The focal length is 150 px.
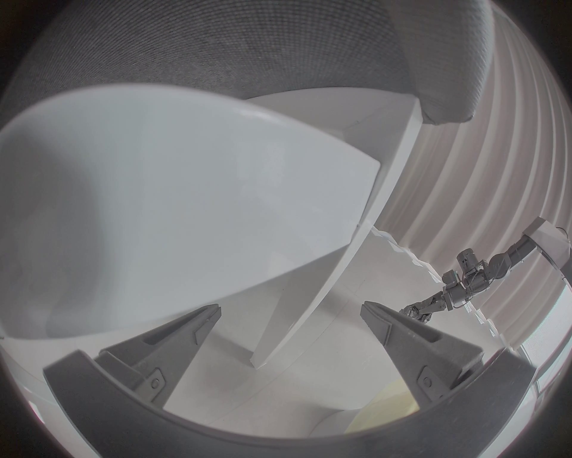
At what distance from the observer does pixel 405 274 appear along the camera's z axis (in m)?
0.712

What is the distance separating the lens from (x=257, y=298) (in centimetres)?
40.9

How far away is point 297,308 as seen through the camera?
11.8 cm

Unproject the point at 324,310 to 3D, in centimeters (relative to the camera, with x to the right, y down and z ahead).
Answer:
(11.9, 24.5, 43.3)

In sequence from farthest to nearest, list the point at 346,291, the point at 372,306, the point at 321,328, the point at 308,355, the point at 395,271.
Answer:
the point at 395,271
the point at 346,291
the point at 321,328
the point at 308,355
the point at 372,306

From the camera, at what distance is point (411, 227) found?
2.847ft

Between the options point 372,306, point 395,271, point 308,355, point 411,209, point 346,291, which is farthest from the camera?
point 411,209

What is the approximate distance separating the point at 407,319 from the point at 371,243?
0.968 m

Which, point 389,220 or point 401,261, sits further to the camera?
point 389,220

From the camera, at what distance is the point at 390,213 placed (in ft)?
3.211

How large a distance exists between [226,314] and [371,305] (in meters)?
0.370

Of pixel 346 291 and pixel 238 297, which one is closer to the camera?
pixel 238 297

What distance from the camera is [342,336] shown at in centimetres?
36.9

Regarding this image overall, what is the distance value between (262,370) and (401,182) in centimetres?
121.9

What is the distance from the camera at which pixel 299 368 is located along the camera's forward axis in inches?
10.98

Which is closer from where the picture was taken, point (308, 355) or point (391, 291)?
point (308, 355)

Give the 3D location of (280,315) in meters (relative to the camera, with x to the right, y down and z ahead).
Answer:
(-0.005, 0.084, 0.139)

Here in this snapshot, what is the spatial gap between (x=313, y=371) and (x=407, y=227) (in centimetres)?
104.5

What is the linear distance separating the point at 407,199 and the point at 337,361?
1082 millimetres

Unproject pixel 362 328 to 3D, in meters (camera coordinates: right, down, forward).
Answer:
(0.237, 0.306, 0.399)

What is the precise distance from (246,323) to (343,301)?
32.5 cm

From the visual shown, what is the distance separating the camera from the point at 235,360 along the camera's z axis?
26.1 cm

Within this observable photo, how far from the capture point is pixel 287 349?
31.2 cm
